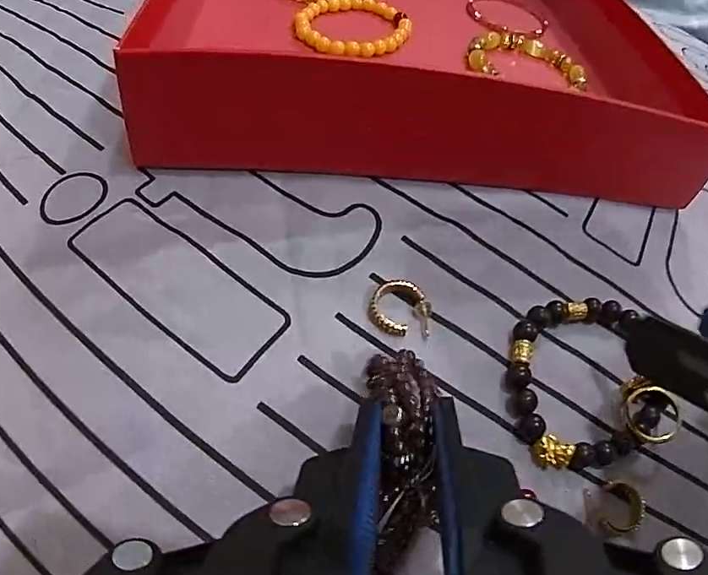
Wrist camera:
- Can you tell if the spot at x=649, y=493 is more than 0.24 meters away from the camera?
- no
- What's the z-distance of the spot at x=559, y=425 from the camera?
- 0.144 meters
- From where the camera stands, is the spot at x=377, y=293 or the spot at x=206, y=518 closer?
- the spot at x=206, y=518
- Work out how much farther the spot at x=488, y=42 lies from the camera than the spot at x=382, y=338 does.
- 0.105 meters
